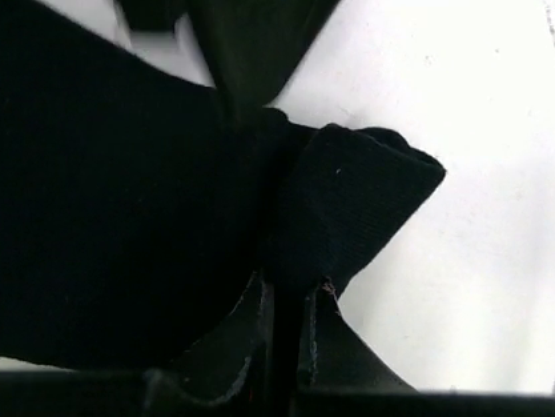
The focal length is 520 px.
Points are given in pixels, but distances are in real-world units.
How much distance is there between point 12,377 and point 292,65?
0.07 metres

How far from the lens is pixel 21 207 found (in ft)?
0.44

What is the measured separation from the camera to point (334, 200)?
14.8cm

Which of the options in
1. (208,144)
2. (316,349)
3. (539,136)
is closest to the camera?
(316,349)

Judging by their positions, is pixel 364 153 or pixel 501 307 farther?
pixel 501 307

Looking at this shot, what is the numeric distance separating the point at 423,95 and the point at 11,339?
6.36 inches

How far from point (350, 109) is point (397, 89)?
2.4cm

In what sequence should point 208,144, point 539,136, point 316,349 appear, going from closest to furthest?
point 316,349 < point 208,144 < point 539,136

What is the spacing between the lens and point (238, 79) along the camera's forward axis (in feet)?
0.29

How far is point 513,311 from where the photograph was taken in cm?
20.3

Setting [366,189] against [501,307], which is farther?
[501,307]

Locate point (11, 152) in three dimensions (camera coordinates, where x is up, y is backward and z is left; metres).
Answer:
(0.014, -0.136, 0.067)

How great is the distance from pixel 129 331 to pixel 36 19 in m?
0.09

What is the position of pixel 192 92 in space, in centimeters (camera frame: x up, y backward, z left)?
(3.5, -15.9, 2.5)

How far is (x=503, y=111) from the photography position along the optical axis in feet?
0.73

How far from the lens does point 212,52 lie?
8.4cm

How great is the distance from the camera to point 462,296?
0.633 feet

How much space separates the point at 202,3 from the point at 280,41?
0.02 m

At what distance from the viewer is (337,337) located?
96 mm

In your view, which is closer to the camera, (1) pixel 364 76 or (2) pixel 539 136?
(1) pixel 364 76

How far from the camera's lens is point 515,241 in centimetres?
21.0

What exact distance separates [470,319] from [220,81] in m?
0.15

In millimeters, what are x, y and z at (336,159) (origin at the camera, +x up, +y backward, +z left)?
(14, -149, -17)
